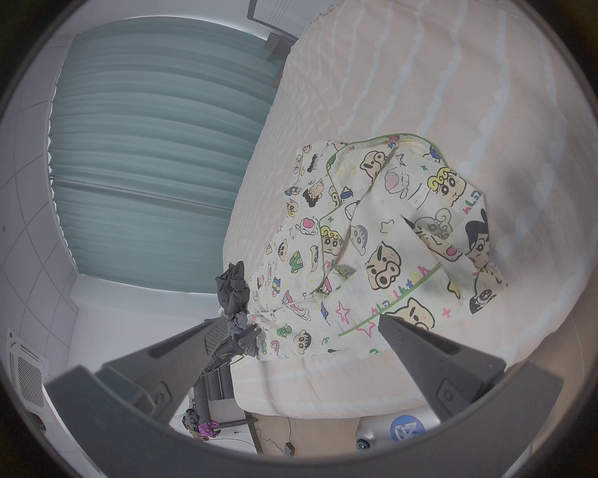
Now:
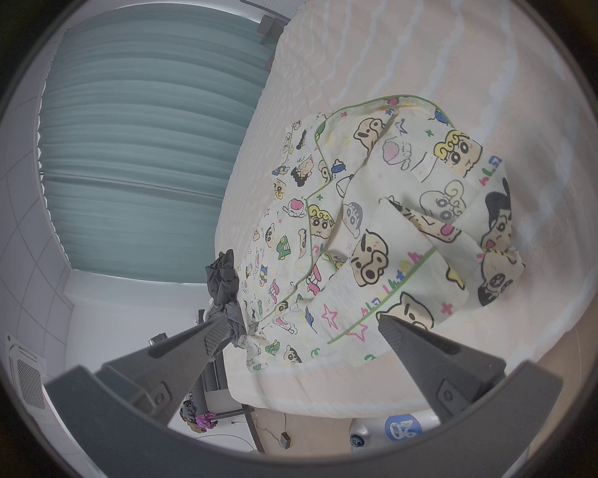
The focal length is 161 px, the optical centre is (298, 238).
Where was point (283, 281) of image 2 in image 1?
[296, 292]
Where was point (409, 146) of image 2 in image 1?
[407, 177]
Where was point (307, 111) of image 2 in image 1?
[317, 136]
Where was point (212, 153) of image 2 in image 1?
[221, 167]
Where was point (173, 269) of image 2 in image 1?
[179, 278]
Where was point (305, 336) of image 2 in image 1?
[317, 341]
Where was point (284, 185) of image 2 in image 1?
[296, 205]
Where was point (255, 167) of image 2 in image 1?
[265, 184]
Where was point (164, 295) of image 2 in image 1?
[170, 304]
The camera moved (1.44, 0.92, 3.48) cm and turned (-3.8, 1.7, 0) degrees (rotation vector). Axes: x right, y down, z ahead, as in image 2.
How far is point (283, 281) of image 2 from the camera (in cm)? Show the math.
In image 1: (296, 292)
Lens distortion: small
Without the rotation = (296, 292) rotated by (3.8, -1.7, 0) degrees = (291, 280)
Parallax in x = 291 - 283 = 8 px, too small to triangulate
Depth ≈ 29.6 cm
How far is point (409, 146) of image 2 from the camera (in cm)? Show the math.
In image 1: (407, 177)
Lens distortion: too large to triangulate
Depth ≈ 13.2 cm
